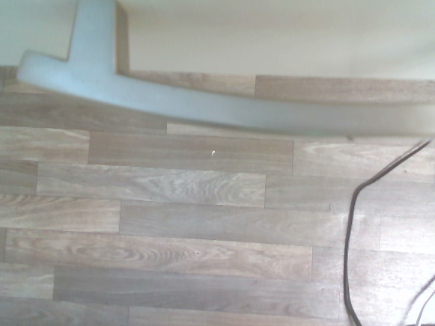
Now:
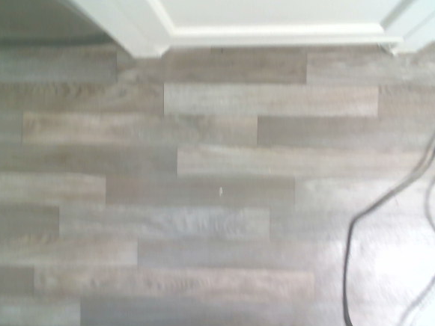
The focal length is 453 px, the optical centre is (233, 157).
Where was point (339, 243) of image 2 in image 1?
[341, 215]
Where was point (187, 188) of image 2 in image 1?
[177, 149]
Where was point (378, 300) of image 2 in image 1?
[383, 281]
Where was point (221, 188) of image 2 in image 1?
[213, 149]
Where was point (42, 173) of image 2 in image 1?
[22, 127]
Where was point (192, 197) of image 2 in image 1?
[182, 159]
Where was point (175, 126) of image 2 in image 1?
[167, 82]
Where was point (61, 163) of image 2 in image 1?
[42, 117]
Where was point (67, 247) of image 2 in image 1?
[43, 208]
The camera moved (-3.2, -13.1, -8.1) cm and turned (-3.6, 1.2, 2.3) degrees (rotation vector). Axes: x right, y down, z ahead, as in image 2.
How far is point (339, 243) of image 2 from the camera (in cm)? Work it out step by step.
Same point in image 1: (341, 215)
Lens distortion: small
Corrected for the turn = (341, 215) rotated by (3.6, -1.2, -2.3) degrees = (332, 182)
Shift in y = 182 - 243 = -61 px
Pixels from centre = 182 - 157 = 25 px
Depth = (focal length * move down - pixels from centre * move ahead) / shift = (453 * (-13.1) - 25 * (-8.1)) / (-61) = (-5934.3 - (-202.5)) / (-61) = -5731.8 / (-61) = 94.0 cm
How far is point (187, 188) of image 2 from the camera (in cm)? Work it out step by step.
Same point in image 1: (177, 149)
Lens distortion: small
Corrected for the turn = (177, 149) rotated by (3.6, -1.2, -2.3) degrees = (166, 123)
Shift in y = 123 - 188 = -65 px
Pixels from centre = 123 - 157 = -34 px
Depth = (focal length * move down - pixels from centre * move ahead) / shift = (453 * (-13.1) - (-34) * (-8.1)) / (-65) = (-5934.3 - 275.4) / (-65) = -6209.7 / (-65) = 95.5 cm
